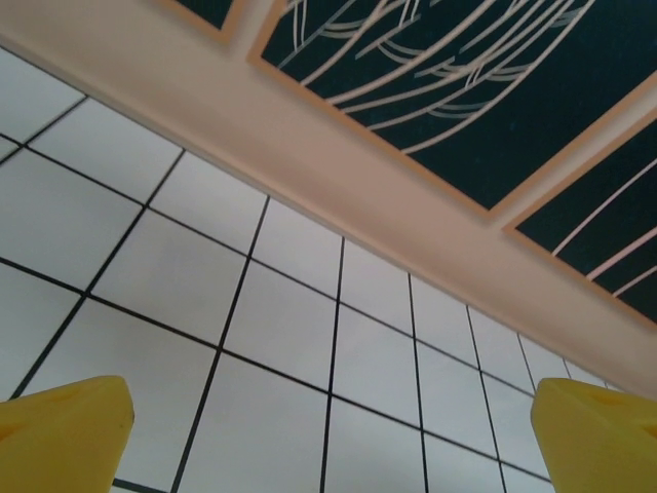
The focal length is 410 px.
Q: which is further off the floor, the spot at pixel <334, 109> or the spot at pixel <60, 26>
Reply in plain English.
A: It's the spot at pixel <334, 109>.
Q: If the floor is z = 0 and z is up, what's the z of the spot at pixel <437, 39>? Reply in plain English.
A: It's 21.8 cm up.
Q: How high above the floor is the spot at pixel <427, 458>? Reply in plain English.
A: It's 0.0 cm up.
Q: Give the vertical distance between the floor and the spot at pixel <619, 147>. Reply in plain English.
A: Its height is 24.6 cm.
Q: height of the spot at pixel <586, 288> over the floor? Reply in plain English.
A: Its height is 9.8 cm.
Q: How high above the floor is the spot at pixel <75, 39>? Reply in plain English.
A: Its height is 2.4 cm.
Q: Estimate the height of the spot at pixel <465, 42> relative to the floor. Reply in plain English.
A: Its height is 23.0 cm.
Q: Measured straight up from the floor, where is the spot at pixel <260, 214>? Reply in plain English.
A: Its height is 0.0 cm.
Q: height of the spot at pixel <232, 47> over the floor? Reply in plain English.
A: Its height is 10.5 cm.
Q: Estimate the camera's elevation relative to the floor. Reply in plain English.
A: It's 27.2 cm up.
